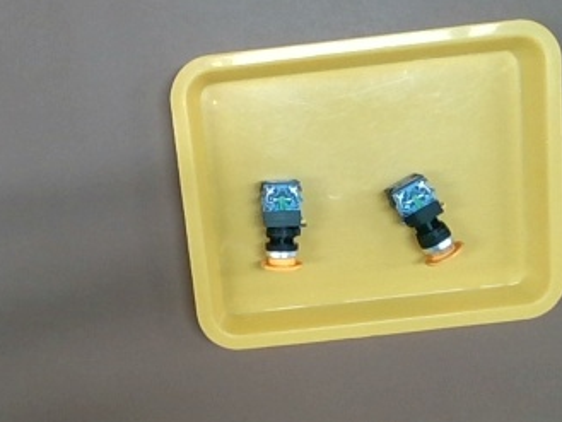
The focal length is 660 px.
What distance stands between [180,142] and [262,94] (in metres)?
0.087

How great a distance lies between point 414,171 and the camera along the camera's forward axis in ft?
2.023

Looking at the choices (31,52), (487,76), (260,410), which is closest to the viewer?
(31,52)

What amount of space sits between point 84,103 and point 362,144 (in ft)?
0.832

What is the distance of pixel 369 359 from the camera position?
64.7 centimetres

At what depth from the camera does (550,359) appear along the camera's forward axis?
26.03 inches

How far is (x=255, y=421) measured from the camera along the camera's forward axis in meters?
0.648

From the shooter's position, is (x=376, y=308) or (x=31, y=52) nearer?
(x=31, y=52)

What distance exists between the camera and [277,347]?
25.07 inches

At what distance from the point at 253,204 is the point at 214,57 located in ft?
0.453

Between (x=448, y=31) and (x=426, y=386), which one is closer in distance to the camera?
(x=448, y=31)

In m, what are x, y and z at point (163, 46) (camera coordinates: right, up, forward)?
(-0.105, 0.145, 0.576)

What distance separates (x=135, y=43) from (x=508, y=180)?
0.358m

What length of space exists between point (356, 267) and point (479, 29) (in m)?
0.234

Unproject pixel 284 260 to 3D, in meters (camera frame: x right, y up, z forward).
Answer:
(0.002, -0.044, 0.588)

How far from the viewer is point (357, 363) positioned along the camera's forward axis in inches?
25.45

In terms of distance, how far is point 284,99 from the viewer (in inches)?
23.42

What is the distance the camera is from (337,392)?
2.132 ft

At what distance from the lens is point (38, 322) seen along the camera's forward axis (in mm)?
611

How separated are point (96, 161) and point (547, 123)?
1.304 feet

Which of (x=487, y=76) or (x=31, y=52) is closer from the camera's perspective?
(x=31, y=52)

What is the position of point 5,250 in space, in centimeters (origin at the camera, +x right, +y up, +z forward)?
(-25.8, -3.7, 59.6)

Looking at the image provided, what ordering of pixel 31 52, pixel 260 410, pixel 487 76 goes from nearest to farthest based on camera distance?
pixel 31 52
pixel 487 76
pixel 260 410
